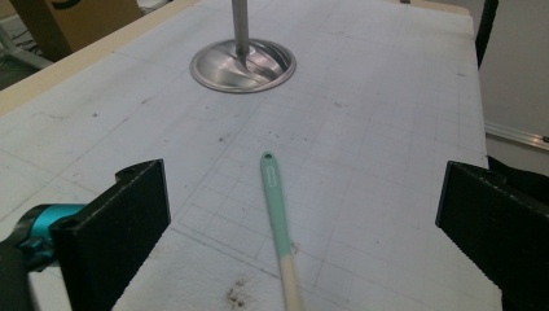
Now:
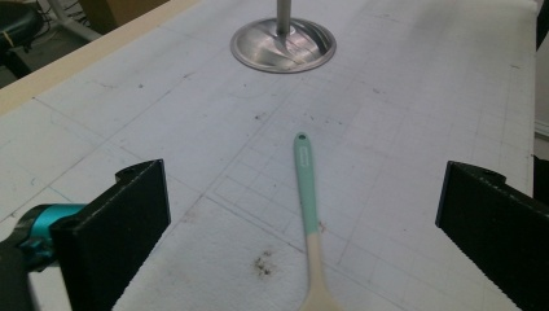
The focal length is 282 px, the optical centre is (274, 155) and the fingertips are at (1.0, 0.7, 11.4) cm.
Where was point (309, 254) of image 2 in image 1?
[284, 279]
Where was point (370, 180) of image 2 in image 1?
[340, 195]
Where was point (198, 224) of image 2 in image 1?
[164, 260]
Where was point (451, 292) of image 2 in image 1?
[428, 301]
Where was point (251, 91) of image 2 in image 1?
[214, 113]
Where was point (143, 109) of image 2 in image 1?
[98, 139]
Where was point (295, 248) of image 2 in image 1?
[269, 274]
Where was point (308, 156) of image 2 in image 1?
[276, 175]
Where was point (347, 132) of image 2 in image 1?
[313, 148]
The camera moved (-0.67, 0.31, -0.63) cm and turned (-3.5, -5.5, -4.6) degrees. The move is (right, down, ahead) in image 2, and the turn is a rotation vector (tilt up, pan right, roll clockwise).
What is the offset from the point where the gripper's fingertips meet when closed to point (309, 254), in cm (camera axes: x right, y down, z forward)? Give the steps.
Match in image 1: (284, 279)
Lens distortion: small
With the camera's turn undone = (284, 279) rotated by (3.5, 5.5, 4.6) degrees = (302, 261)
Shift in x = 302 - 309 = -7 px, too small to triangulate
Depth ≈ 21.0 cm
Right of the camera = (x - centre x) * depth / focal length = (309 - 274) * 21.0 / 282 = 2.6 cm
Down from the camera = (y - centre y) * depth / focal length = (254 - 155) * 21.0 / 282 = 7.4 cm
From the fingertips = (right, down, depth) - fingertips = (2.6, 7.4, 21.0) - (1.0, 0.7, 11.4) = (1.6, 6.7, 9.6) cm
Would closing now pinch that exact spot? no
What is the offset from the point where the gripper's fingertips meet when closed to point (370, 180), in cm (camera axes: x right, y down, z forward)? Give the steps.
Match in image 1: (340, 195)
Lens distortion: small
With the camera's turn undone = (340, 195) rotated by (3.5, 5.5, 4.6) degrees = (366, 185)
Shift in y = 185 - 180 = 5 px, too small to triangulate
Depth ≈ 25.4 cm
Right of the camera = (x - centre x) * depth / focal length = (370 - 274) * 25.4 / 282 = 8.6 cm
Down from the camera = (y - centre y) * depth / focal length = (180 - 155) * 25.4 / 282 = 2.3 cm
From the fingertips = (right, down, depth) - fingertips = (8.6, 2.3, 25.4) - (1.0, 0.7, 11.4) = (7.6, 1.6, 14.0) cm
Would closing now pinch that exact spot? no
